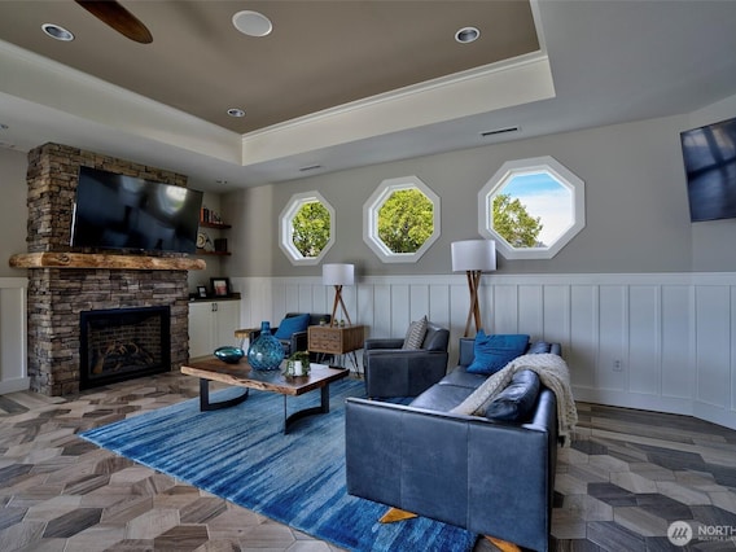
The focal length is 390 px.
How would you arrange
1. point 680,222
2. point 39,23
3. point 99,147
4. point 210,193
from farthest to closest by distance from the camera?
point 210,193, point 99,147, point 680,222, point 39,23

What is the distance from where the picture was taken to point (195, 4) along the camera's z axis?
8.27 feet

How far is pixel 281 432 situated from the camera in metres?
3.08

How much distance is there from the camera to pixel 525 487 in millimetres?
1538

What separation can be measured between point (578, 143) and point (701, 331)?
2.02 m

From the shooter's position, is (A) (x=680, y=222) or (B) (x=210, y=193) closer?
(A) (x=680, y=222)

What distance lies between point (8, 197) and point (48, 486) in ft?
11.4

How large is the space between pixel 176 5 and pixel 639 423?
4.69 meters

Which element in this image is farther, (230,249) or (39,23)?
(230,249)

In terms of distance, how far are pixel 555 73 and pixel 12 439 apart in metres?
4.91

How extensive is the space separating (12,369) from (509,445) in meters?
5.18

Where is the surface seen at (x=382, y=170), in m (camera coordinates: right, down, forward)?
(0.19, -1.35, 4.93)

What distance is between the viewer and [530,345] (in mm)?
3527

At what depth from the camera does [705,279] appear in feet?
10.8

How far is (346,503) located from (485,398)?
0.98 meters

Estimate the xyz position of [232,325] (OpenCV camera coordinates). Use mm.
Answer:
(-2194, 810, 6289)

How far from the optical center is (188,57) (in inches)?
123

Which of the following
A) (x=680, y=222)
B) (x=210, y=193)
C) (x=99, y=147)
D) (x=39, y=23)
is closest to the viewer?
(x=39, y=23)

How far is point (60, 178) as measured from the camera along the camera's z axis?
13.6ft

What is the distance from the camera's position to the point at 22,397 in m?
4.05

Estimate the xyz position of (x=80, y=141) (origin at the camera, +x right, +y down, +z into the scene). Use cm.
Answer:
(-299, -140, 406)

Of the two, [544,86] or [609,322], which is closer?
[544,86]

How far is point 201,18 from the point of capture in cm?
266
